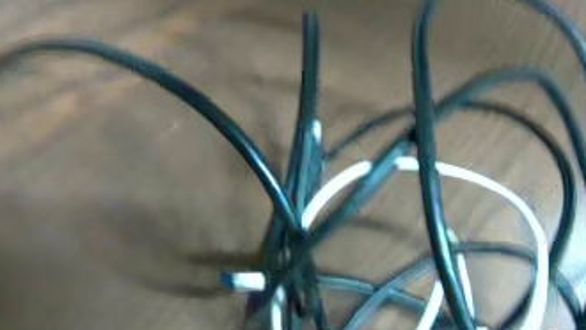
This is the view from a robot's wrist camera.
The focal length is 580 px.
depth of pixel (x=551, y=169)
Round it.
approx. 35 cm

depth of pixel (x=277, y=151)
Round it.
approx. 28 cm

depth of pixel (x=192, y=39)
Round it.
approx. 29 cm

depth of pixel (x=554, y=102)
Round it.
approx. 38 cm

